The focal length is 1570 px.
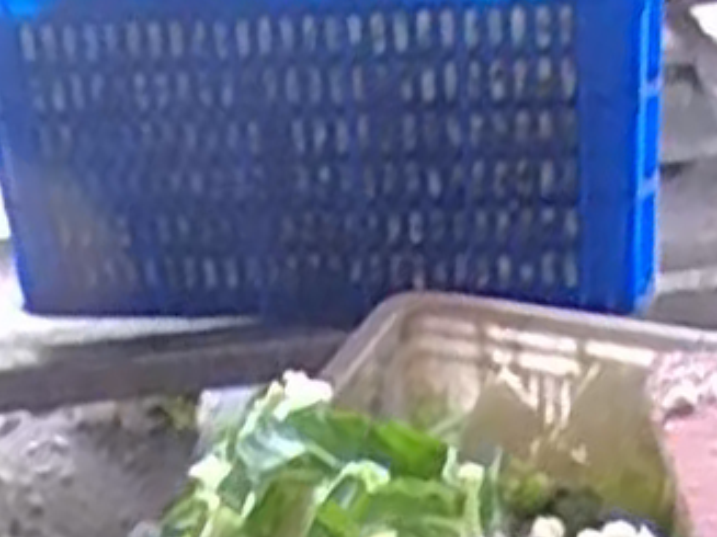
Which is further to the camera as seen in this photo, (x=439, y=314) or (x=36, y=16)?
(x=36, y=16)

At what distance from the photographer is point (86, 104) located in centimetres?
114.1

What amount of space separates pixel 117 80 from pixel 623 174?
371 mm

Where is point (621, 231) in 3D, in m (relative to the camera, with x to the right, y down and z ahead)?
(0.193, -0.027, 1.156)

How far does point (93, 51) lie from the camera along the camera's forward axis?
112.4cm

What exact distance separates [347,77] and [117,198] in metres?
0.199

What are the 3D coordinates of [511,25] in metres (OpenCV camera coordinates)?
(0.105, -0.166, 1.079)

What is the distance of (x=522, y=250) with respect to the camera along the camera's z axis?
114.4cm

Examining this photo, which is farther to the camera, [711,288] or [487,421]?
[711,288]

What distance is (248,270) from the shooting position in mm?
1193

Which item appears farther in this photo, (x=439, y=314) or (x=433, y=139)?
(x=433, y=139)

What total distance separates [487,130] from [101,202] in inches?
11.51

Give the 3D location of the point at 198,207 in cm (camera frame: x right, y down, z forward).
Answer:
(-12.0, -4.6, 117.4)

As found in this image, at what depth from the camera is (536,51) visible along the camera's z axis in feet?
3.580

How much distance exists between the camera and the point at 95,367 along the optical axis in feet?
3.835

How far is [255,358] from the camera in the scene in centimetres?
117.2

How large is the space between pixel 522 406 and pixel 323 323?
1.007 ft

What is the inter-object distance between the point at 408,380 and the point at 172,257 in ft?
0.951

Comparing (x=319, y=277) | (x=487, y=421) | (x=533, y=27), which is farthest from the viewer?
(x=319, y=277)

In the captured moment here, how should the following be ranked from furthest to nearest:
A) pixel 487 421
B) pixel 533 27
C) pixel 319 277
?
pixel 319 277 > pixel 533 27 > pixel 487 421

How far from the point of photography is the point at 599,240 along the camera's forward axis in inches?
45.74

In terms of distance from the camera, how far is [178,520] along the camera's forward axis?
0.711m

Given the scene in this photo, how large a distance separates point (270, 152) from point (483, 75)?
0.167 metres
